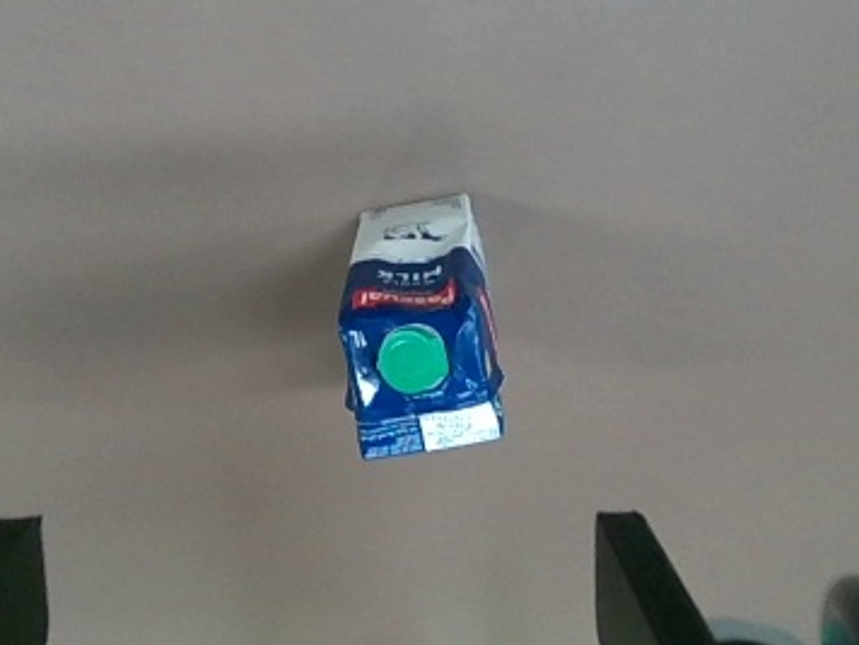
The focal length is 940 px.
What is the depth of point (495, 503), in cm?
68.2
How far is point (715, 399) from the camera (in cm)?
65.8
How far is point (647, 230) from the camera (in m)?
0.64
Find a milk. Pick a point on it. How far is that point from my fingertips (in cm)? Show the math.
Where the fingertips would meet: pixel (319, 530), depth ≈ 16.4 cm
Milk: pixel (423, 363), depth ≈ 44.3 cm
Forward = object depth − fingertip depth = 44.3 − 16.4 = 27.9 cm
Right of the fingertips ≈ 3.1 cm
Down from the fingertips ≈ 2.3 cm
Total distance = √(forward² + right² + down²) = √(27.9² + 3.1² + 2.3²) = 28.2 cm
